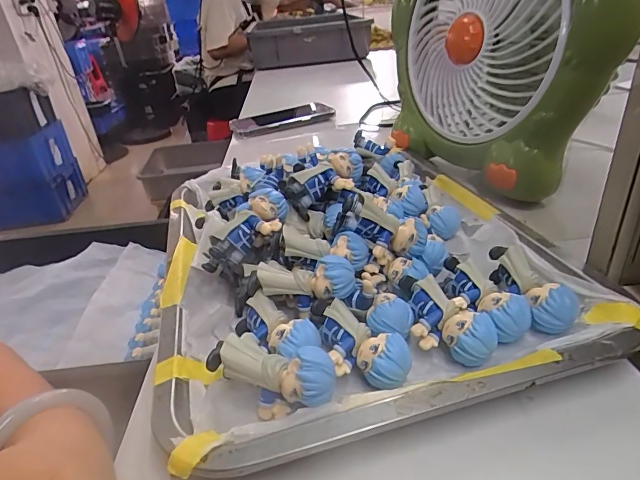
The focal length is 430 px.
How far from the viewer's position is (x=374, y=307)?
0.815ft

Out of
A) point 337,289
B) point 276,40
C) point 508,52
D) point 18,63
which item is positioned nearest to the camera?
point 337,289

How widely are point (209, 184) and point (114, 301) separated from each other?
1.153ft

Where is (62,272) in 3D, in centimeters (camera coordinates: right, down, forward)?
(-46.0, 5.8, 77.7)

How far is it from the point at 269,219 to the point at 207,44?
1773 millimetres

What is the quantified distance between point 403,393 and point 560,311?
104 millimetres

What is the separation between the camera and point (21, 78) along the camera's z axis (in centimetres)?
222.0

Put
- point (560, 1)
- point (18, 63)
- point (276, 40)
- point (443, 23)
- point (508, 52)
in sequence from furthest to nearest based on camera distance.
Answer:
point (18, 63) → point (276, 40) → point (443, 23) → point (508, 52) → point (560, 1)

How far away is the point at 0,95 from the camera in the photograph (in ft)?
7.252

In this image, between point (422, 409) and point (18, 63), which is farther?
point (18, 63)

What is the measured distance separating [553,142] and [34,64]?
264.7 cm

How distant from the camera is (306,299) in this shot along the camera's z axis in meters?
0.256

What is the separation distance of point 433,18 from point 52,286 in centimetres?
73.0

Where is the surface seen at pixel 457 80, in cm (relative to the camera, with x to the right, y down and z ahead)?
(13.3, -15.5, 42.3)

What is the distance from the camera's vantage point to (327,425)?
7.40 inches

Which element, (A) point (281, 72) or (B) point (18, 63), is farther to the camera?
(B) point (18, 63)

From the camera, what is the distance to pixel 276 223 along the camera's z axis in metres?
0.284

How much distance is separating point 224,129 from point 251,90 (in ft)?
2.499

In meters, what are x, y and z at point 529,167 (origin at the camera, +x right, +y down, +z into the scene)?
(0.177, -0.062, 0.369)

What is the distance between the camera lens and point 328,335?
0.240 meters

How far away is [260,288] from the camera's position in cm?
26.0

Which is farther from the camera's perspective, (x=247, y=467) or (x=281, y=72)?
(x=281, y=72)

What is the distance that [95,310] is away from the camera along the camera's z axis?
680mm
